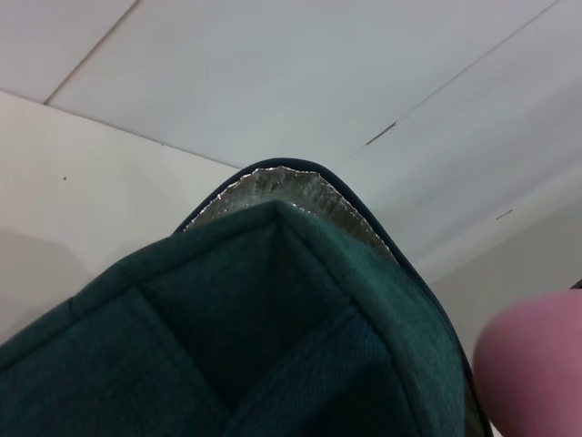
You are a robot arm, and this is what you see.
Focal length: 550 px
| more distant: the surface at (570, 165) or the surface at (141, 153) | The surface at (570, 165) |
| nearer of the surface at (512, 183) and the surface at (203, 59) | The surface at (203, 59) |
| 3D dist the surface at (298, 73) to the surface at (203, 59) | 10 centimeters |
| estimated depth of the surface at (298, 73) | 50 centimeters |
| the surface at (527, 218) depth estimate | 143 centimeters |
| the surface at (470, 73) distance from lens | 63 centimeters |
